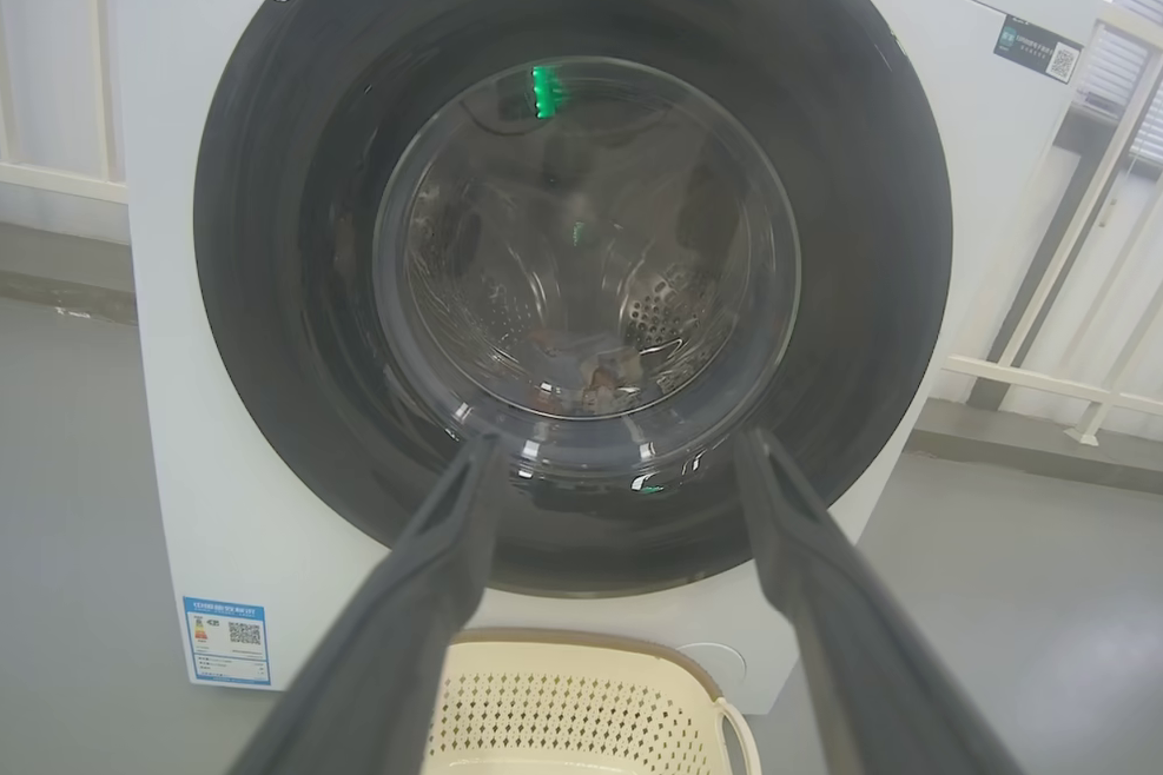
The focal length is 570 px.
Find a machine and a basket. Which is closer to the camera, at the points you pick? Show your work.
Machine: at (576, 184), depth: about 37.9 cm
Basket: at (567, 706), depth: about 52.4 cm
Comparison: 37.9 < 52.4
Answer: machine
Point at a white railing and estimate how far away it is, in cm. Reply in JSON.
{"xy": [1111, 396], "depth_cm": 136.0}
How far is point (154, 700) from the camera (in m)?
0.489
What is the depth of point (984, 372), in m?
1.383
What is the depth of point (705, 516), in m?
0.430
